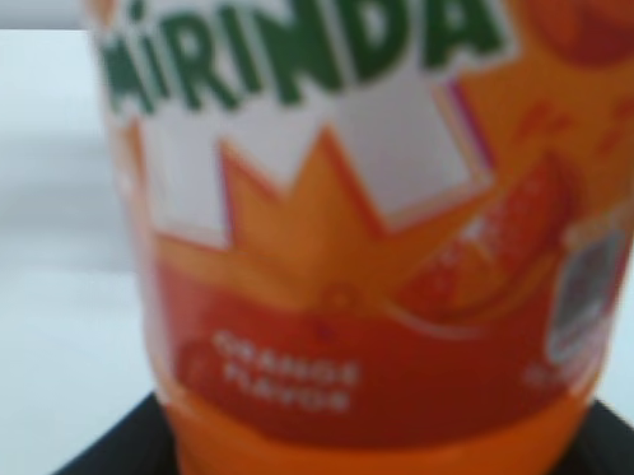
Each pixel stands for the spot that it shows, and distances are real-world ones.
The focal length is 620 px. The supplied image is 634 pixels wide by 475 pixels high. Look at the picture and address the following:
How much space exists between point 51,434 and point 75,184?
0.184m

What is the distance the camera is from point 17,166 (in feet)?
1.270

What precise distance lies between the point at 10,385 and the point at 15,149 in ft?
0.712

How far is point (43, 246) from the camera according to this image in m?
0.313

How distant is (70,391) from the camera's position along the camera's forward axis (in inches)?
9.22

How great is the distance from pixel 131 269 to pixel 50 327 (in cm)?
4.6

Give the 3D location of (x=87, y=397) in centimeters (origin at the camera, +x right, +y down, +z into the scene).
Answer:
(-8.1, 5.7, 23.2)

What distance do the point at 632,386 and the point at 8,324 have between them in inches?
9.61

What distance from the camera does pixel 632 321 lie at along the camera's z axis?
10.34 inches

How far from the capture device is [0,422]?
22.2cm

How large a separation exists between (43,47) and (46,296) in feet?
1.309

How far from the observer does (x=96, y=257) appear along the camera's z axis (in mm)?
305

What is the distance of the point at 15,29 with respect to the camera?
0.649m

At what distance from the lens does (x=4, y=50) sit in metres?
0.587

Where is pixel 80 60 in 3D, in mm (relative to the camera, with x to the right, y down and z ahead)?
(-209, -158, 566)

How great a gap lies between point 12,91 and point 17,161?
13.4 centimetres

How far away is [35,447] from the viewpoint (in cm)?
21.3

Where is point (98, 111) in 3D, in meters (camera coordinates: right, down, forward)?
(-0.158, -0.092, 0.464)
